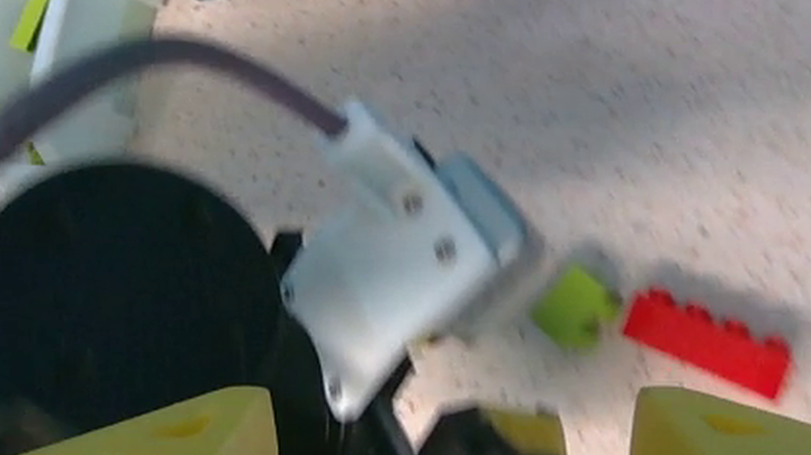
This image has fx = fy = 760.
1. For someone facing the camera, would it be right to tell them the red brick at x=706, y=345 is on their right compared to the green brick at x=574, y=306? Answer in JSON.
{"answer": "no"}
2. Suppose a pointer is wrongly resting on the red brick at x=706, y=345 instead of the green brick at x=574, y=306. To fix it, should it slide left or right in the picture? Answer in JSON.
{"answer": "left"}
